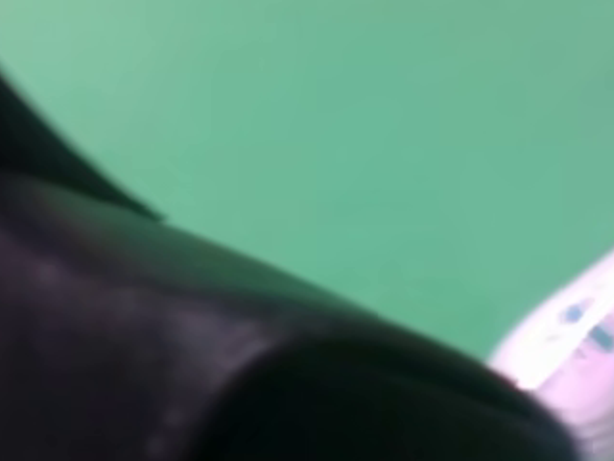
Let me know the depth of the point at <240, 81>.
[A] 762 millimeters
[B] 510 millimeters
[B]
Give the depth of the point at <248, 120> relative to the camera.
[A] 496 millimeters
[B] 818 millimeters
[C] 1348 millimeters
[D] 301 millimeters
[A]
How far off is the point at <476, 39> from whoever took this picture?
[A] 808 millimeters
[B] 450 millimeters
[C] 139 millimeters
[D] 250 millimeters
[B]
